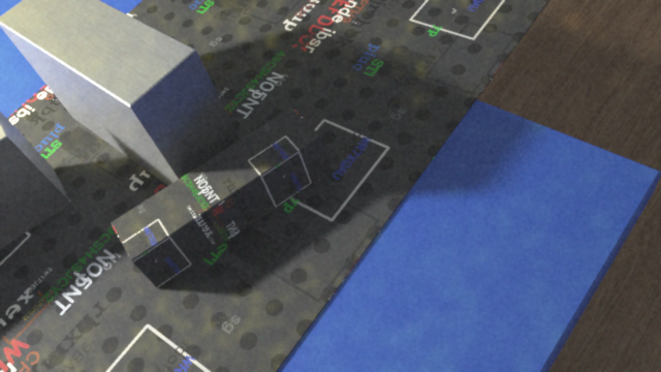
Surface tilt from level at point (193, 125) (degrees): 90 deg
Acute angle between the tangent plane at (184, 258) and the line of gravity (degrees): 0 deg
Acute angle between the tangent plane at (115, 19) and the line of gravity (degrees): 90 deg
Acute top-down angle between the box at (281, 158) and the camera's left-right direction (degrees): 35 deg
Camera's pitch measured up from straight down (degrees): 37 deg
